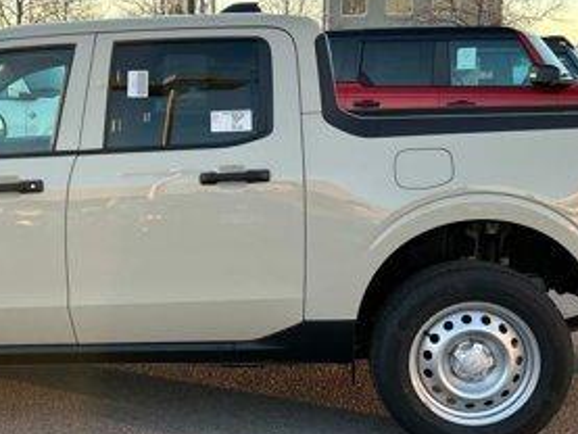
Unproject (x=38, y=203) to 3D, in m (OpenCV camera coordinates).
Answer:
(-1.05, -0.06, 4.08)

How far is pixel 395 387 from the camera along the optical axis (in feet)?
14.0

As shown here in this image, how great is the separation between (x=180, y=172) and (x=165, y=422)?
49.8 inches

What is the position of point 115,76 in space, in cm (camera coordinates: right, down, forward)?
(-75, -61, 421)

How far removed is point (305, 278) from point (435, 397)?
0.75 metres

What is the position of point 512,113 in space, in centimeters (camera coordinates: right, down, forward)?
(93, -44, 433)

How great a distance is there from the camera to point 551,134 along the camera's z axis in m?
4.23

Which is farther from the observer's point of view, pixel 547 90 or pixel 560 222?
pixel 547 90

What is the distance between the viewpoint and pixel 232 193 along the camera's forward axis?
4128mm

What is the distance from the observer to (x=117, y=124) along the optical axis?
417 centimetres

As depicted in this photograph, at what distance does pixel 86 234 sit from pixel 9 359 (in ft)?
2.23

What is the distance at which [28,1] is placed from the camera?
1544 inches

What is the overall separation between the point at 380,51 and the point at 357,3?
39.8 metres

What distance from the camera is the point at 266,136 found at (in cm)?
417

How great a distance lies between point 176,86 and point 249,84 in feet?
1.03

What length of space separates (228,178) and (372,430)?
1.37m

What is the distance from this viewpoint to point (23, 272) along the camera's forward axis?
412 centimetres

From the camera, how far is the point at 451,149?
4.19m

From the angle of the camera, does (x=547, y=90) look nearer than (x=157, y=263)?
No

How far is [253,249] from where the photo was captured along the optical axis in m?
4.17
